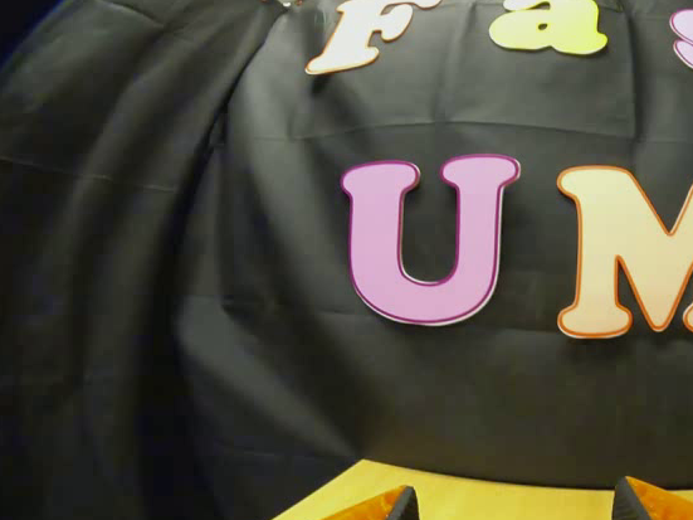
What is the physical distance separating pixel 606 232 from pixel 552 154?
0.545ft

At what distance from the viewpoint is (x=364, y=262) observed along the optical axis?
67.6 cm

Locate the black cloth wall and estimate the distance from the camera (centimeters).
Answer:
[516,404], 54.9 centimeters

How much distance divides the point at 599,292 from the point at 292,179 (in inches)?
23.45

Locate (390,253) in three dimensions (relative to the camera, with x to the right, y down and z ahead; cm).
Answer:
(7.1, -1.1, 65.5)

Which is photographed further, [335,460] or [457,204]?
[335,460]

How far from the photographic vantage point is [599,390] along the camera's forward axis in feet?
1.592

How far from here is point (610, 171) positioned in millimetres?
495

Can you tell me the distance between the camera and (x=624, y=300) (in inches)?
18.70

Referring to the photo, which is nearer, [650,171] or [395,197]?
[650,171]

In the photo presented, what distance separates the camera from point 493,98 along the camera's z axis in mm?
620

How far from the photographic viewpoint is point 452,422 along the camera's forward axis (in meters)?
0.602

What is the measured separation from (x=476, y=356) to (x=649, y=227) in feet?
1.163

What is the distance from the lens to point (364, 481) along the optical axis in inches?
24.15

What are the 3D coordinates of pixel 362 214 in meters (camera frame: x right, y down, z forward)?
(0.025, -0.086, 0.682)

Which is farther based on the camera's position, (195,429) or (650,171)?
(195,429)

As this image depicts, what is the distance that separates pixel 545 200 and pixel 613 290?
186 mm

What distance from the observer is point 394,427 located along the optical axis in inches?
25.81
